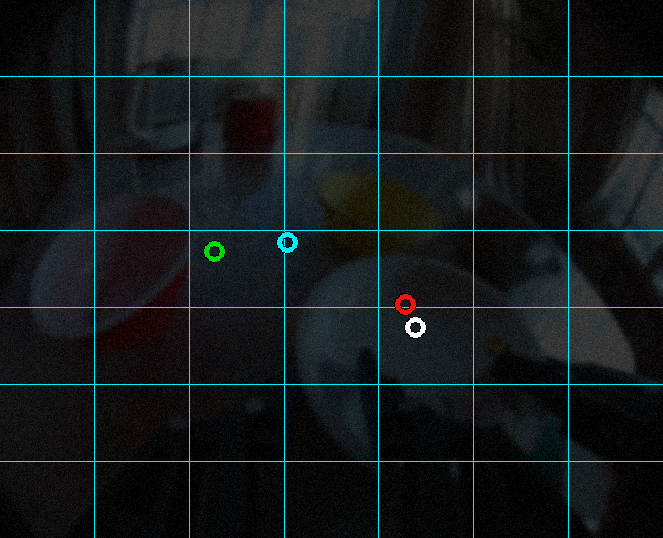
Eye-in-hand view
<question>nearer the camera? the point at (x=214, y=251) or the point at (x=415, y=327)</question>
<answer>point at (x=415, y=327)</answer>
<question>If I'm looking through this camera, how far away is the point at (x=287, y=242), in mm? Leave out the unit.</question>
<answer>209</answer>
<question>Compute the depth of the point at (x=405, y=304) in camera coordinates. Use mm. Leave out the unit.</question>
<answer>164</answer>
